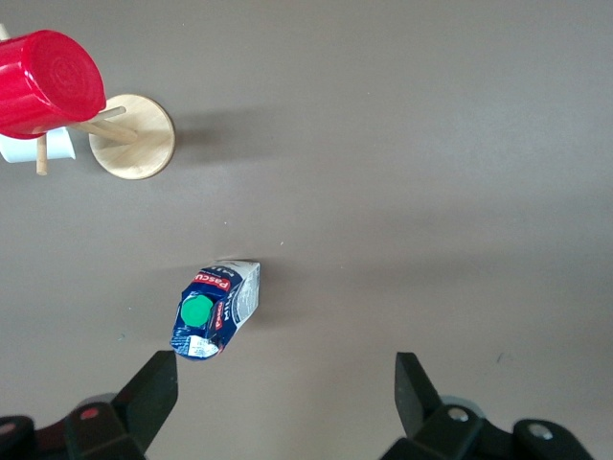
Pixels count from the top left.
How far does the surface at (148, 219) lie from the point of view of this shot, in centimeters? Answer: 57.9cm
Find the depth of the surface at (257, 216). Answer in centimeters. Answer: 58.1cm
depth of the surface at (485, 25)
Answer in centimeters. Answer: 55.4cm
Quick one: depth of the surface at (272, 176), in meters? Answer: 0.575m
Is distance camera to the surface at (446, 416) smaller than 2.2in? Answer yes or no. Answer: No
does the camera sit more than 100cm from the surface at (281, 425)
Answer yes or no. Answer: No
